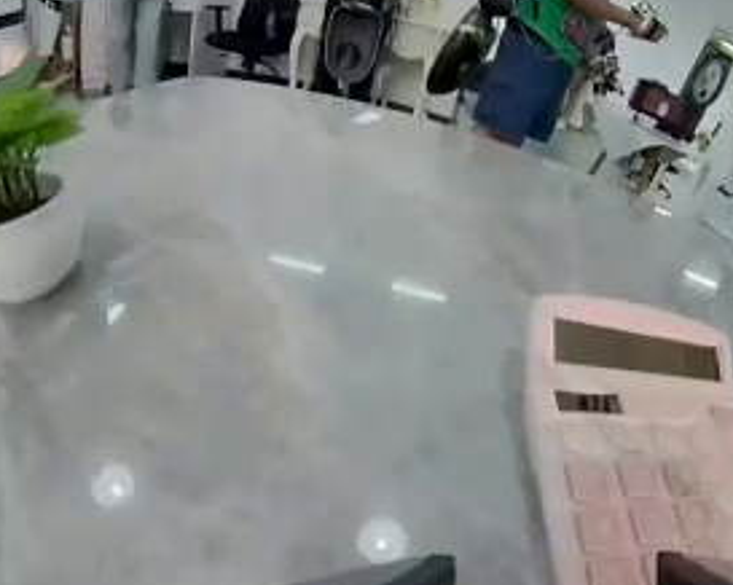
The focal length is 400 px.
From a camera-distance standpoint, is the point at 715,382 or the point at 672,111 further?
the point at 672,111

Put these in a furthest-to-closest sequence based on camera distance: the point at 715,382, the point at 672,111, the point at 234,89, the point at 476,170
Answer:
1. the point at 672,111
2. the point at 234,89
3. the point at 476,170
4. the point at 715,382

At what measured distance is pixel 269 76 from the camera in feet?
10.77

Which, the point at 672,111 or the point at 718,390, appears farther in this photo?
the point at 672,111

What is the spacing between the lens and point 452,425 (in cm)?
15.7

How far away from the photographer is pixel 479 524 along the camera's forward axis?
0.12m

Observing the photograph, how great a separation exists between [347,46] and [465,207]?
259.9 cm

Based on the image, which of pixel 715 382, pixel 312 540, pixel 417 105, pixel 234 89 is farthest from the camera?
pixel 417 105

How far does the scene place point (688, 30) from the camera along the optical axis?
3294mm

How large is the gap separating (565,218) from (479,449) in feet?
0.96

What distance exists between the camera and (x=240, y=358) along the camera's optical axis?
0.18m

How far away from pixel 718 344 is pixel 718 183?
268.1cm

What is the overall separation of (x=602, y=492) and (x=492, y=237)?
22.1 centimetres

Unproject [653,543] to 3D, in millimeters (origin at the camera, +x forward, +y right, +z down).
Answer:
(92, 87, 83)

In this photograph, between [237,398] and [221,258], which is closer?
[237,398]

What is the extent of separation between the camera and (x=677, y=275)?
1.019 feet

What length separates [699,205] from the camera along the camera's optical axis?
1.98 metres

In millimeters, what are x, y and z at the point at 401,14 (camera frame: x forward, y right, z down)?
(2731, 94, -1939)

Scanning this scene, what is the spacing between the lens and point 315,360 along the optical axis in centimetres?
18.2

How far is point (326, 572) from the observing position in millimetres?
111

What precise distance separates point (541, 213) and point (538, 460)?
291mm

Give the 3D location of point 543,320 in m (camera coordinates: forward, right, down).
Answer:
(0.152, 0.069, 0.010)

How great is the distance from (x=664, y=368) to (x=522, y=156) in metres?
0.42
